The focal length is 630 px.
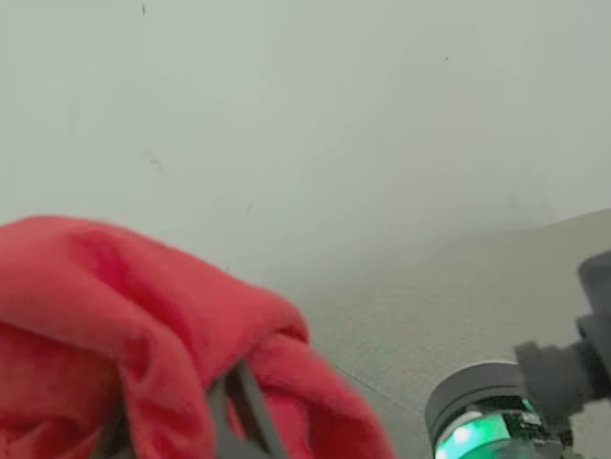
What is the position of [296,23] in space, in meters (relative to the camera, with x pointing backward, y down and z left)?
(-0.864, -0.263, 0.017)

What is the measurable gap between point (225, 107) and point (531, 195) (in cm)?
88.9

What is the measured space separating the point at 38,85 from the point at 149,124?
0.147m

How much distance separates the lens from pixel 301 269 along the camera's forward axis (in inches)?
40.32

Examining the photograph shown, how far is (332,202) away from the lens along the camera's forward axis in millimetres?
1024

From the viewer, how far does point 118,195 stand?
0.740 metres

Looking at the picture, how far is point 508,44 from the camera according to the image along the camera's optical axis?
4.029 feet

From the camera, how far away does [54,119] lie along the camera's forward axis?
65.7cm

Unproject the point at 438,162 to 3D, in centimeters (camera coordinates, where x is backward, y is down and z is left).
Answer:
(-119.3, -11.3, -22.3)

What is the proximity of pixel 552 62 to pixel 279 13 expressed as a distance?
711 millimetres

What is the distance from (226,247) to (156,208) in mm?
140

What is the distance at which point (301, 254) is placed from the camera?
1.012 meters

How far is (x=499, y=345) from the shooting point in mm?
625

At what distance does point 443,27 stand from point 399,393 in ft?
2.310

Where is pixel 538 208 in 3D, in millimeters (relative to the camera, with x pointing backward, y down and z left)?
(-1536, -39, -500)

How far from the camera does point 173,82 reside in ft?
2.473

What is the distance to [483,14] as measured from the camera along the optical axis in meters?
1.144
